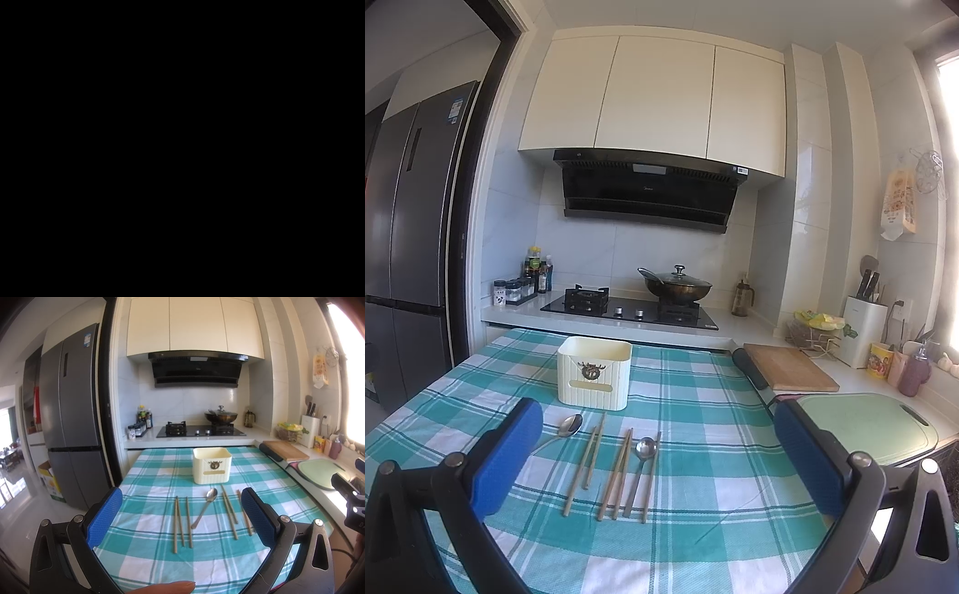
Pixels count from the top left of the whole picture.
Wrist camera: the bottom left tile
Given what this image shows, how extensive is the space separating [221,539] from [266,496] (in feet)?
0.935

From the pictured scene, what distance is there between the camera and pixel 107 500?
87 mm

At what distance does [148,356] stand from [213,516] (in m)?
1.325

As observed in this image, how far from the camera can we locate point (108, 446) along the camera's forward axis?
0.964 meters

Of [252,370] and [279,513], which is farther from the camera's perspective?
[252,370]

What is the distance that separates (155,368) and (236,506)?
128.9 cm

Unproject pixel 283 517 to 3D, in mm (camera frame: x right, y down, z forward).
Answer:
(65, 44, 64)

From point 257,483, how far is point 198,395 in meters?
1.170

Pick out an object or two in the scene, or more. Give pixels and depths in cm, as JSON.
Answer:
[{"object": "teal-and-white checked cloth", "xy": [159, 475], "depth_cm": 68.7}]

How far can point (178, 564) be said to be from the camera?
0.859 feet

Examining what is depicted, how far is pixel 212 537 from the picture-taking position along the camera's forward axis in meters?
0.342

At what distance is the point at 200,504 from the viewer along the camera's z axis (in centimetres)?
48.3

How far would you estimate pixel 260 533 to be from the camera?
7.1cm

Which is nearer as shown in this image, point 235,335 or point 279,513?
point 279,513

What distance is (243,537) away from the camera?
1.060ft

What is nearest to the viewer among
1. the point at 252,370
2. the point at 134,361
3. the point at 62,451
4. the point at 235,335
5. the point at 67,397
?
the point at 67,397

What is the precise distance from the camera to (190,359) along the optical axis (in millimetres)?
1112

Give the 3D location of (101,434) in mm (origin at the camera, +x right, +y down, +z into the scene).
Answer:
(-597, -100, 933)
